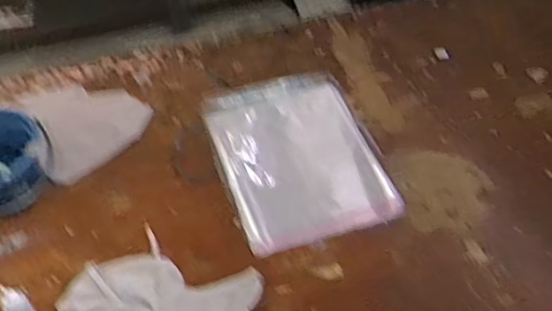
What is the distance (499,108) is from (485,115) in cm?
4.2

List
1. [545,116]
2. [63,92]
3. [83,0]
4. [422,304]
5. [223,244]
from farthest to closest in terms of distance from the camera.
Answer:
[83,0] > [63,92] > [545,116] > [223,244] > [422,304]

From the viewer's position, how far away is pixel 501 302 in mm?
956

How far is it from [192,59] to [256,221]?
0.496 meters

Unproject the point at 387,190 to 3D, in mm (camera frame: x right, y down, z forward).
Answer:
(223, 71, 1131)

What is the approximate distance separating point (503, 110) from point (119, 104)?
0.878 metres

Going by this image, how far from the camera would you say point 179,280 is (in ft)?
3.397

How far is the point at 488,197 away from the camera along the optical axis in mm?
1164

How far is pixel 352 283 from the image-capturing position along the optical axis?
1.011 m

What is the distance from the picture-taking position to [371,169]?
1.164m

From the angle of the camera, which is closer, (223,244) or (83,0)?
(223,244)

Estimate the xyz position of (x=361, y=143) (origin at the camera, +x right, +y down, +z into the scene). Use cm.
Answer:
(18.3, -2.5, 121.2)

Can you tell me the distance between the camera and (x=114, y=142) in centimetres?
127.0

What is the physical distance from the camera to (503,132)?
128.5cm

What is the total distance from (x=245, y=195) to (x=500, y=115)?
612 mm

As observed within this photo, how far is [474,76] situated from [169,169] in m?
0.746

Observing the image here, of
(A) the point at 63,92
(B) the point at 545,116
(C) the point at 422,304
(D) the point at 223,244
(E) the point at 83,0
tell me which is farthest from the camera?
(E) the point at 83,0

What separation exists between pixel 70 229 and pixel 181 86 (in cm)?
41.5

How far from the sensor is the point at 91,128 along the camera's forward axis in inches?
51.20

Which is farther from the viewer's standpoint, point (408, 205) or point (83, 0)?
point (83, 0)

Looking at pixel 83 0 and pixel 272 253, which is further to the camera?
pixel 83 0

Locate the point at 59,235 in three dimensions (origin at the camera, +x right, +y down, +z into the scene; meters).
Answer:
(-0.407, 0.150, 1.088)

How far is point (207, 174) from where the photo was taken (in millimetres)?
1164
